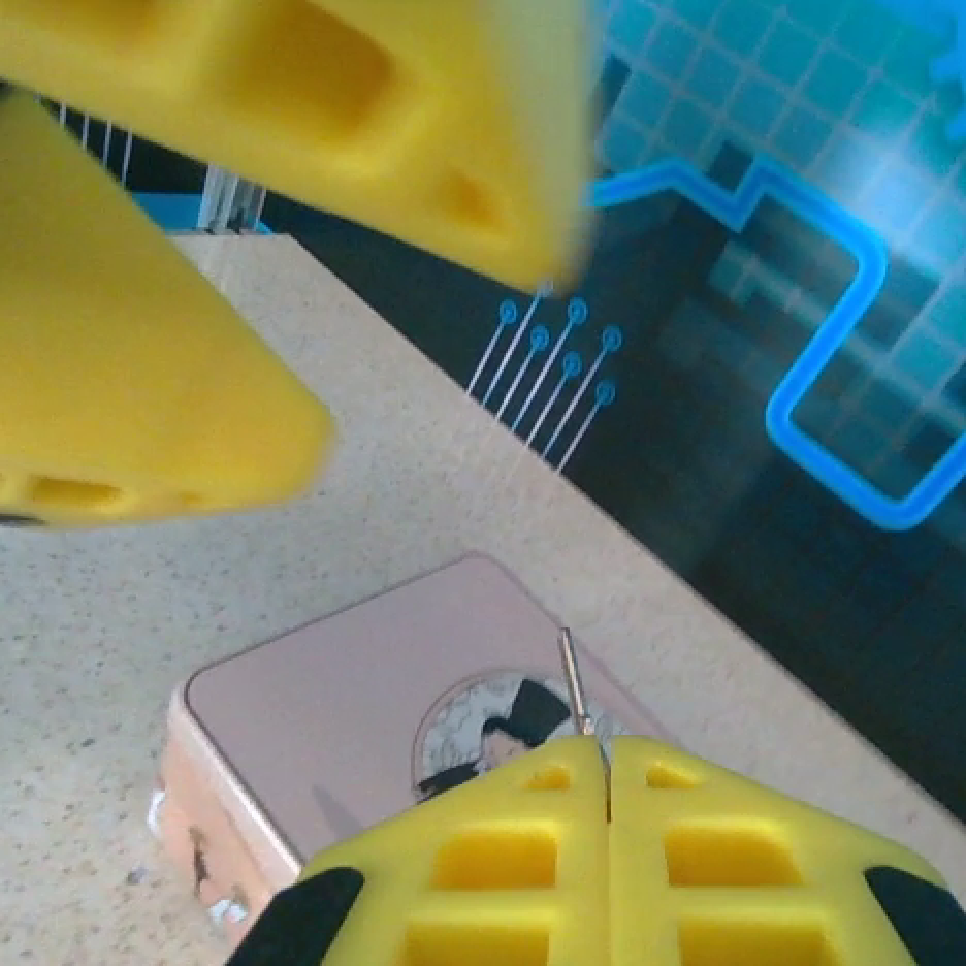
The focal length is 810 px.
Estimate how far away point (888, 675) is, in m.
0.581
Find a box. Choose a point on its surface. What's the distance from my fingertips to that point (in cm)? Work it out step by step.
Where the fingertips would meet: at (609, 779), depth ≈ 9.3 cm
Box: at (308, 737), depth ≈ 30.3 cm
Forward = object depth - fingertip depth = 30.3 - 9.3 = 21.0 cm
Right of the fingertips ≈ -11.0 cm
Down from the fingertips ≈ 6.3 cm
Total distance = sqrt(forward^2 + right^2 + down^2) = sqrt(21.0^2 + (-11.0)^2 + 6.3^2) = 24.5 cm
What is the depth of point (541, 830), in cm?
7.2
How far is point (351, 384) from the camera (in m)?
0.642
